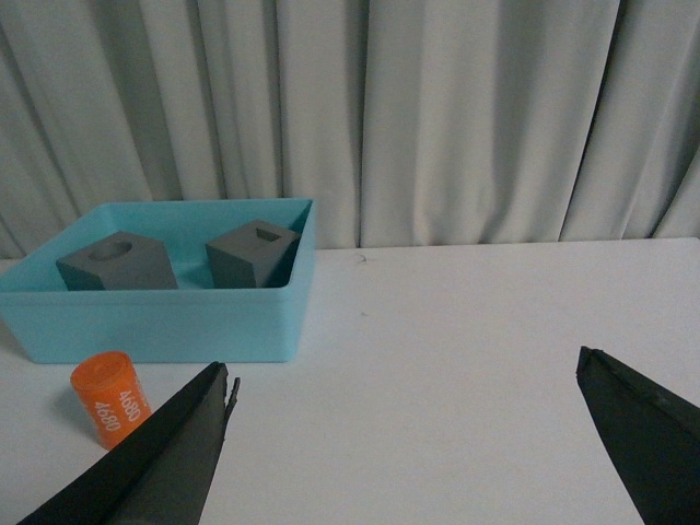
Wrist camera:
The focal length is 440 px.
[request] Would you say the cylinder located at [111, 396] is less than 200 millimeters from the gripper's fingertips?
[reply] no
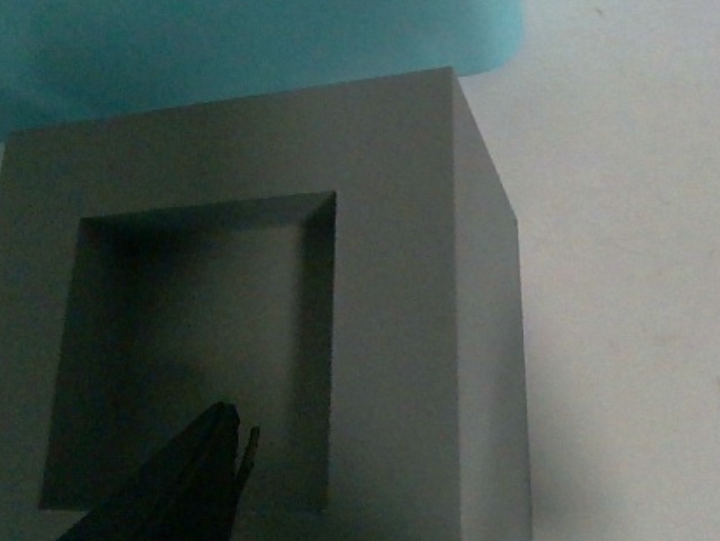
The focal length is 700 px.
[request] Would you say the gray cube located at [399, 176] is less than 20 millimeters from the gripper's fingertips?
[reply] no
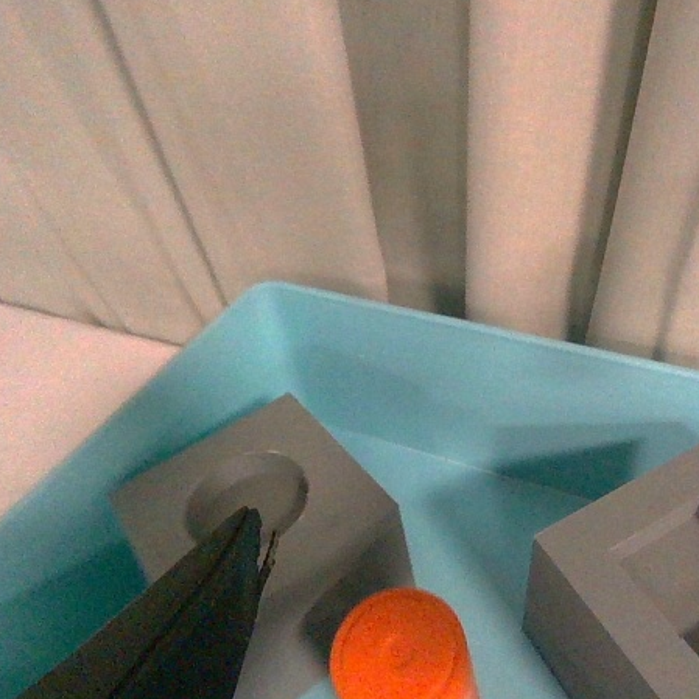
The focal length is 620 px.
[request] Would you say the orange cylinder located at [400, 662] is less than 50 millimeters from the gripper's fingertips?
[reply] no
